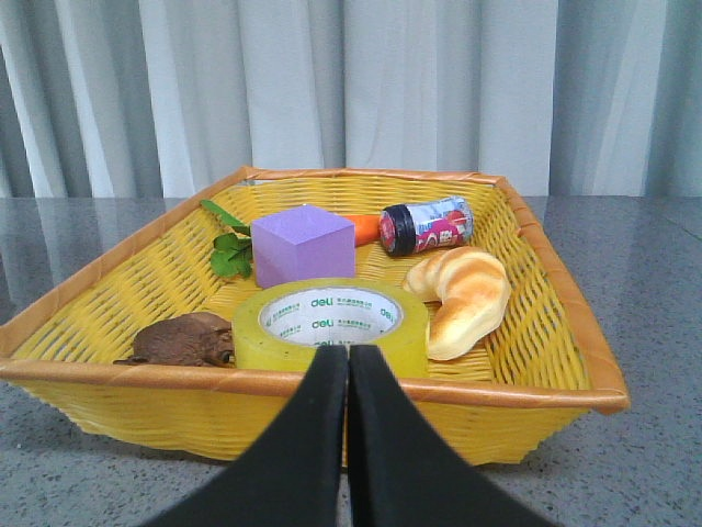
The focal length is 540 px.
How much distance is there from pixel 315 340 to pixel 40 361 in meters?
0.16

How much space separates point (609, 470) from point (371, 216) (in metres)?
0.32

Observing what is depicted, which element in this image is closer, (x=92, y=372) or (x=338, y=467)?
(x=338, y=467)

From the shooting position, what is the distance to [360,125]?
2.293ft

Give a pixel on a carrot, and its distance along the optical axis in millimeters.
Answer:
[366,227], 523 millimeters

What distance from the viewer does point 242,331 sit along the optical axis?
28.1cm

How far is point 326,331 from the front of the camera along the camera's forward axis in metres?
0.35

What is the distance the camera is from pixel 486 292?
33.9 centimetres

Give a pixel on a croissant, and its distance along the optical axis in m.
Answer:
(461,296), 0.341 m

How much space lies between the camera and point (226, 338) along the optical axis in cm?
32.7

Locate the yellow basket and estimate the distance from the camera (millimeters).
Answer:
(252, 413), 235 millimeters

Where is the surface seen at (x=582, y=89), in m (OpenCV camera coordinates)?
(0.296, -0.202, 0.684)

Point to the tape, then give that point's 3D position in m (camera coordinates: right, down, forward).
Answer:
(330, 326), at (-0.011, 0.048, 0.345)

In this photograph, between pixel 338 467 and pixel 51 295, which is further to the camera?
pixel 51 295

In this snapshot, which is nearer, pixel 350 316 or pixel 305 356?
pixel 305 356

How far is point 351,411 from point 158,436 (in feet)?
0.65

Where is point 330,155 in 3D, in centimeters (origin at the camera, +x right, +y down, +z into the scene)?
(-2.3, -13.1, 74.2)

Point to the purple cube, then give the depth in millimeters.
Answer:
[303, 246], 394 millimeters

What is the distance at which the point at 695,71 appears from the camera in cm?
66.0

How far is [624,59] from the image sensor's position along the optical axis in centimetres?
64.0

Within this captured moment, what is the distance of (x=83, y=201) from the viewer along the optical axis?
716mm

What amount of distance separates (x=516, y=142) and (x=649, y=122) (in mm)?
162

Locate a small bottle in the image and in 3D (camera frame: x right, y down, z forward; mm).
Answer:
(426, 225), at (71, -23, 490)
